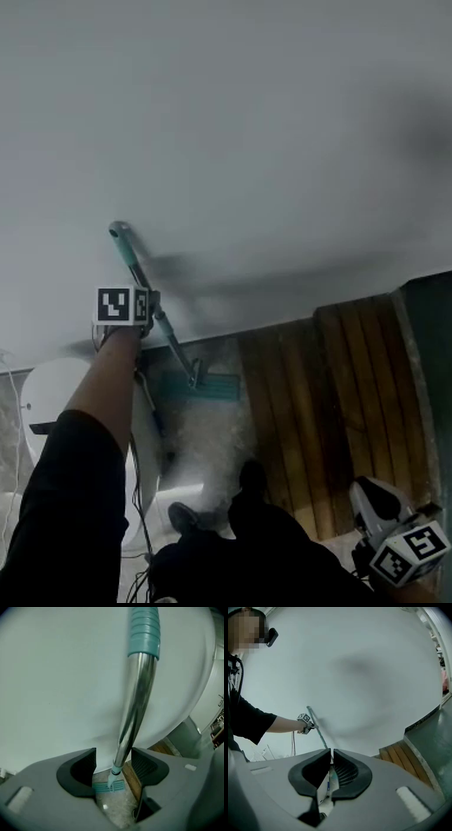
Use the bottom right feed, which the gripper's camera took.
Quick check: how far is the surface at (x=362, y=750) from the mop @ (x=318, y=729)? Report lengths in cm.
My estimate is 58.3cm.
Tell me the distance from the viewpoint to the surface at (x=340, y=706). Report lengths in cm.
Looks like 54.1cm.
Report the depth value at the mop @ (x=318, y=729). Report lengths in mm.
It's roughly 604mm from the lens.
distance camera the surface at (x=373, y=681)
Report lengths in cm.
It's roughly 44.1cm from the lens.
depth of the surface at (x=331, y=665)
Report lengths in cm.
About 40.7cm.
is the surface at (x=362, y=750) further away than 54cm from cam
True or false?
true
